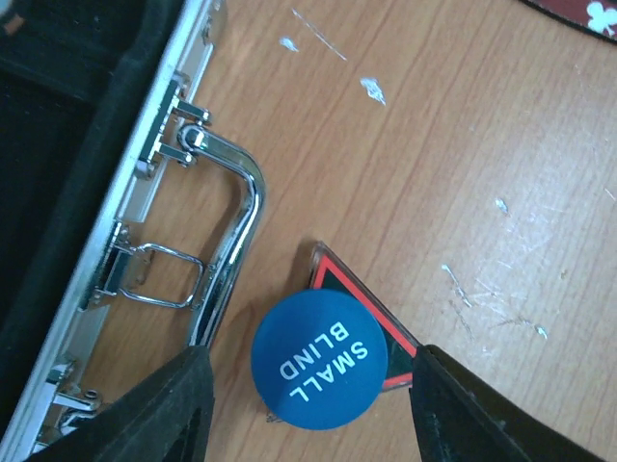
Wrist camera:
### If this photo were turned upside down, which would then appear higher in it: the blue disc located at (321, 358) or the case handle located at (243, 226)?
the blue disc

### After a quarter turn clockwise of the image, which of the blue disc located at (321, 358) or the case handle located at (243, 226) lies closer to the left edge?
the blue disc

